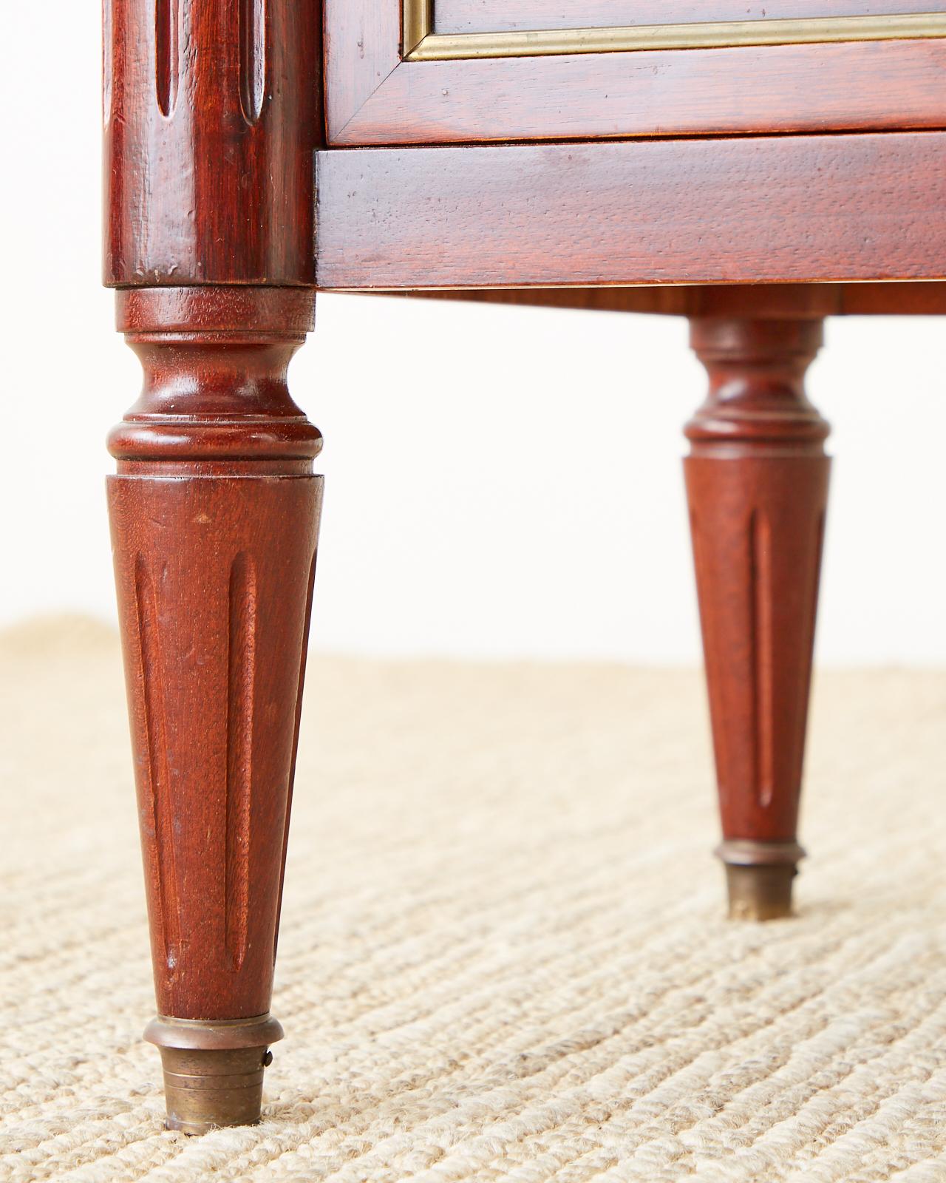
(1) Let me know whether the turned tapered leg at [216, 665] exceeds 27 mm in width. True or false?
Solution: true
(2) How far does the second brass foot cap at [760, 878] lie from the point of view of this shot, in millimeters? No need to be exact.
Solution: Roughly 1003 mm.
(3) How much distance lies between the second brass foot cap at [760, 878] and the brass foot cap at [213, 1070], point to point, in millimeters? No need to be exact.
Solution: Approximately 335 mm.
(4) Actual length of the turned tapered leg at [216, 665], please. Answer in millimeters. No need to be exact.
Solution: My estimate is 231 mm.
